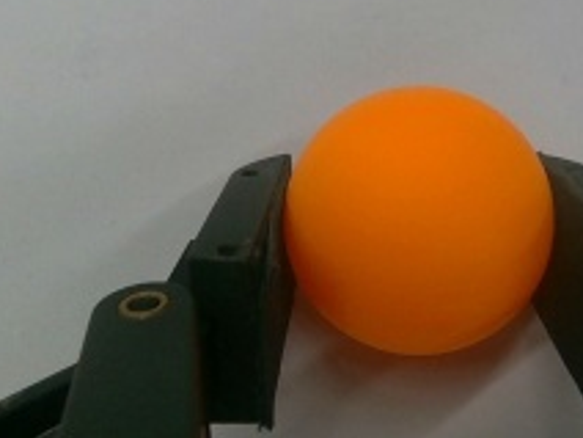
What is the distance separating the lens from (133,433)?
53mm

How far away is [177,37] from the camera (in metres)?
0.139

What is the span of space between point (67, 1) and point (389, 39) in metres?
0.079

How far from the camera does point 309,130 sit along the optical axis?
0.123m

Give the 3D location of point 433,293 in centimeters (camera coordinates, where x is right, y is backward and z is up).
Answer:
(1.7, -7.0, -0.9)

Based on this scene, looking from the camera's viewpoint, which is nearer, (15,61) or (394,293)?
(394,293)

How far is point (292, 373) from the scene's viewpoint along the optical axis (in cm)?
10.1

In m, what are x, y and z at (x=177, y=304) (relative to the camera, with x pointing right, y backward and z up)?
(-0.013, -0.070, -0.010)

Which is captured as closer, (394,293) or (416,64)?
(394,293)

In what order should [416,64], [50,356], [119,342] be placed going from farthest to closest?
[416,64] → [50,356] → [119,342]

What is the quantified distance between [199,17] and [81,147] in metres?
0.042

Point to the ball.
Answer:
(419, 216)

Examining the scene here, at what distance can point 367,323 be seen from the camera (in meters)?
0.077

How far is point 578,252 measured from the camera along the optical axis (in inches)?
2.96

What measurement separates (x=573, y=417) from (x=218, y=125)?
0.086 meters

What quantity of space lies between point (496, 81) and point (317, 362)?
0.233ft

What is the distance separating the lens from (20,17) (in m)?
0.146

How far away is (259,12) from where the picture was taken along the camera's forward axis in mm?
140
